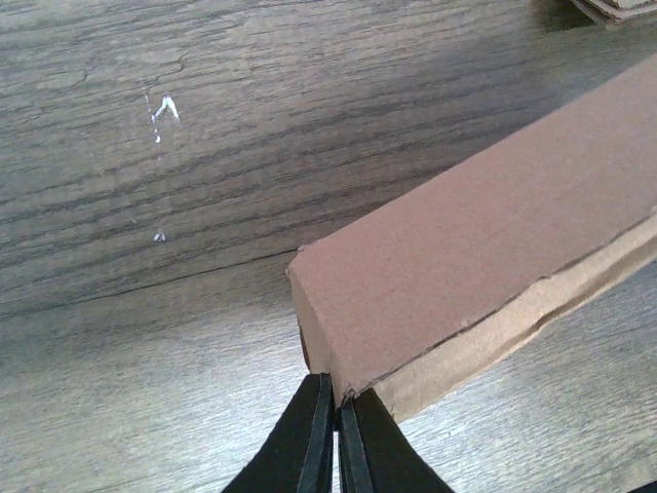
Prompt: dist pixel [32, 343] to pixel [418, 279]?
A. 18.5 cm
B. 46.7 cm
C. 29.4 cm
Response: A.

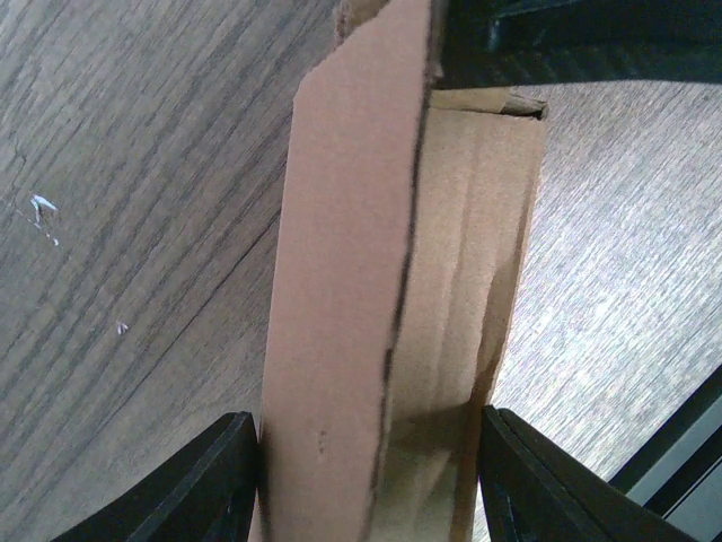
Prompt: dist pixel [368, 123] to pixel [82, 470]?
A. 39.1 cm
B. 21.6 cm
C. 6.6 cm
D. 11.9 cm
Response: B.

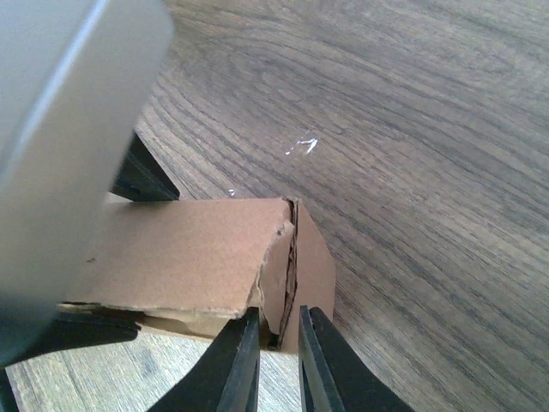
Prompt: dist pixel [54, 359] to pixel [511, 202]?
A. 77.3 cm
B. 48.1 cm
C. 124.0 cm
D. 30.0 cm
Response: D.

